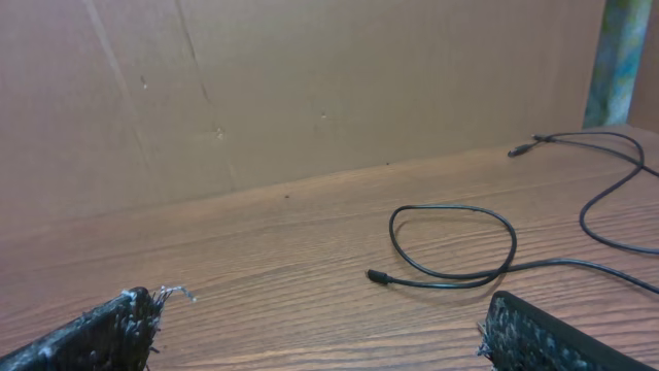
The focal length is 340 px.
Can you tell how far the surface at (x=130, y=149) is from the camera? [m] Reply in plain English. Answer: 0.62 meters, roughly.
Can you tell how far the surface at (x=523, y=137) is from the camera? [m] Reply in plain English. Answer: 0.62 meters, roughly.
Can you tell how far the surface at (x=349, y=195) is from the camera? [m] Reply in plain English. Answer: 0.55 meters, roughly.
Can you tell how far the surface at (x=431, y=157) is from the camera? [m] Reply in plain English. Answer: 0.63 meters, roughly.
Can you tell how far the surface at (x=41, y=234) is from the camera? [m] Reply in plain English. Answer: 0.63 meters, roughly.
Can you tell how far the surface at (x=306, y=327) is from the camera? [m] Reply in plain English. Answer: 0.32 meters, roughly.
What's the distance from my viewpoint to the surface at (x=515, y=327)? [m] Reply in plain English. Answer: It's 0.08 meters away.
